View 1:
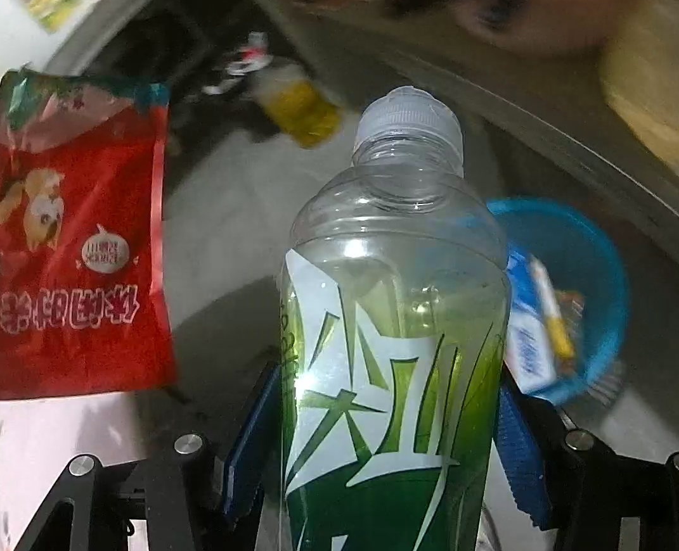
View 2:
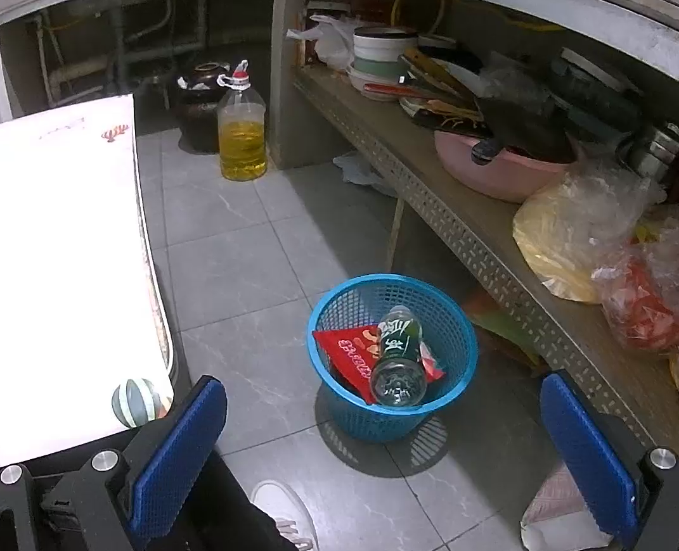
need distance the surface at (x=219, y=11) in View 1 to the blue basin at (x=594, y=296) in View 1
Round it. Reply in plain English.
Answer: Just about 59 inches.
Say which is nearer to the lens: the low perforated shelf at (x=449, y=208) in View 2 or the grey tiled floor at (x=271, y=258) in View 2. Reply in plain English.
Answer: That's the low perforated shelf.
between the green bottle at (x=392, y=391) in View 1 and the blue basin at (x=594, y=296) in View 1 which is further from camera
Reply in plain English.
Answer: Probably the blue basin.
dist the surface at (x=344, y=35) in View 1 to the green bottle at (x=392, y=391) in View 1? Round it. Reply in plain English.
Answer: About 30 inches, straight-line.
